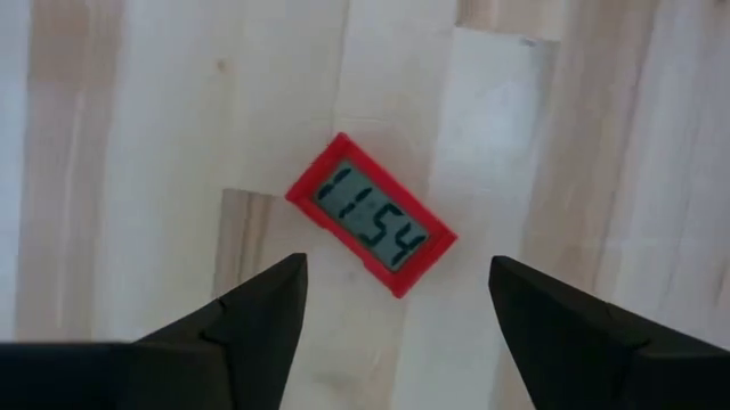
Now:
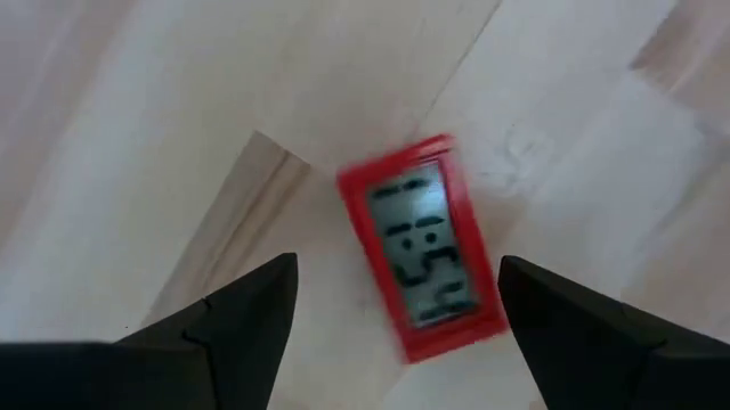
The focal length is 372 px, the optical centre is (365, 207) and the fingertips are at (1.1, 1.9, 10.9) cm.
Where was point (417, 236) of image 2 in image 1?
[361, 208]
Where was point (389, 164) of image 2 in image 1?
[316, 170]
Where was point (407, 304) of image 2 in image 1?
[380, 257]
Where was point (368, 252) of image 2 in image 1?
[336, 234]
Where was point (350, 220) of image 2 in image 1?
[311, 218]
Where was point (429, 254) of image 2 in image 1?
[376, 216]
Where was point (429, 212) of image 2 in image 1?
[360, 188]
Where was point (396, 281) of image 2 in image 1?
[365, 245]
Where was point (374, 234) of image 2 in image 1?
[332, 220]
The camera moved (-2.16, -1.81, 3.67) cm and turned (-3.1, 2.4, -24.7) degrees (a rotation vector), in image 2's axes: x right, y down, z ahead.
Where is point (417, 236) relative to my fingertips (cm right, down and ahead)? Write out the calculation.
Same point in image 1: (361, 208)
Lens distortion: small
With the camera's turn undone = (361, 208) rotated by (3.1, -2.4, 24.7) degrees = (350, 183)
Parallax in x = 350 - 417 = -67 px
Pixels from centre = 350 - 365 = -15 px
Depth = (focal length × move right - pixels from centre × move ahead) / parallax = (372 × (-2.16) - (-15) × 3.67) / (-67) = (-803.52 - (-55.05)) / (-67) = -748.47 / (-67) = 11.2 cm
Right of the camera = (x - centre x) × depth / focal length = (417 - 365) × 11.2 / 372 = 1.6 cm
Down from the camera = (y - centre y) × depth / focal length = (236 - 207) × 11.2 / 372 = 0.9 cm
Offset = (right, down, depth) - fingertips = (1.6, 0.9, 11.2) - (1.1, 1.9, 10.9) = (0.5, -1.0, 0.3) cm
Between the fingers? maybe
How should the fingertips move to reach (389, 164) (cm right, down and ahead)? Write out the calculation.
Same point in image 1: (316, 170)
Lens distortion: small
With the camera's turn undone = (316, 170) rotated by (3.1, -2.4, 24.7) degrees = (325, 129)
Parallax in x = 325 - 389 = -64 px
Pixels from centre = 325 - 365 = -40 px
Depth = (focal length × move right - pixels from centre × move ahead) / parallax = (372 × (-2.16) - (-40) × 3.67) / (-64) = (-803.52 - (-146.8)) / (-64) = -656.72 / (-64) = 10.3 cm
Right of the camera = (x - centre x) × depth / focal length = (389 - 365) × 10.3 / 372 = 0.7 cm
Down from the camera = (y - centre y) × depth / focal length = (164 - 207) × 10.3 / 372 = -1.2 cm
Offset = (right, down, depth) - fingertips = (0.7, -1.2, 10.3) - (1.1, 1.9, 10.9) = (-0.4, -3.1, -0.6) cm
Between the fingers? no
